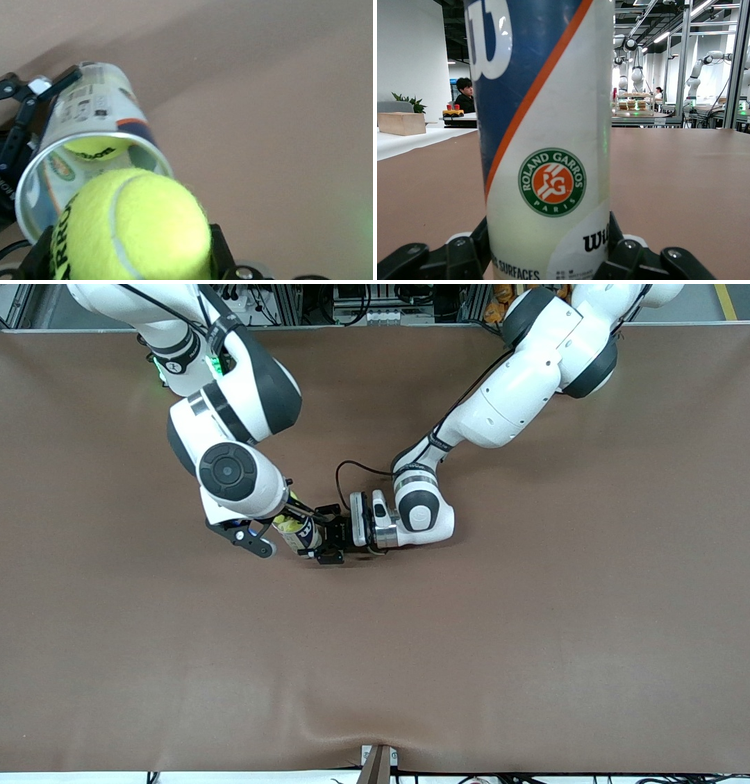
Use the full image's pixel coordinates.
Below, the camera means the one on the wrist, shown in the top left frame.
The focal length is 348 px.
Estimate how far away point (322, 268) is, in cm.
52.2
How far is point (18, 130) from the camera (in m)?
0.28
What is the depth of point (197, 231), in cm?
13.0
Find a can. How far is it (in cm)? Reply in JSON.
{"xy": [97, 150], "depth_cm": 23.4}
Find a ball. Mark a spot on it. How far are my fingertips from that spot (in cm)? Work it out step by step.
Where the fingertips would meet: pixel (133, 238), depth ≈ 16.4 cm
Ball: pixel (132, 246), depth ≈ 11.7 cm
Ahead = object depth − fingertip depth = 11.7 − 16.4 = -4.7 cm
Right of the fingertips ≈ 0.3 cm
Down from the fingertips ≈ -1.4 cm
Straight-line distance = √(ahead² + right² + down²) = √((-4.7)² + 0.3² + (-1.4)²) = 4.9 cm
